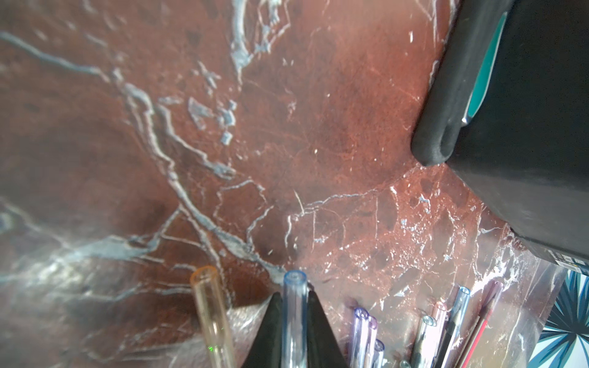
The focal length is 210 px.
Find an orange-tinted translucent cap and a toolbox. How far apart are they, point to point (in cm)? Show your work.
Orange-tinted translucent cap: pixel (209, 312), depth: about 8.2 cm
Toolbox: pixel (526, 143), depth: about 11.2 cm
Gap in the image plane: about 17.4 cm
Depth gap = 11.2 - 8.2 = 3.0 cm
Straight-line distance = sqrt(gap in the image plane^2 + depth gap^2) = sqrt(17.4^2 + 3.0^2) = 17.7 cm
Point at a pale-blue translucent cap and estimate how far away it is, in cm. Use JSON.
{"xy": [294, 312], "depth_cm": 9.3}
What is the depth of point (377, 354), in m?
0.143
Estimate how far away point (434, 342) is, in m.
0.185
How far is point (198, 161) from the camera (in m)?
0.074
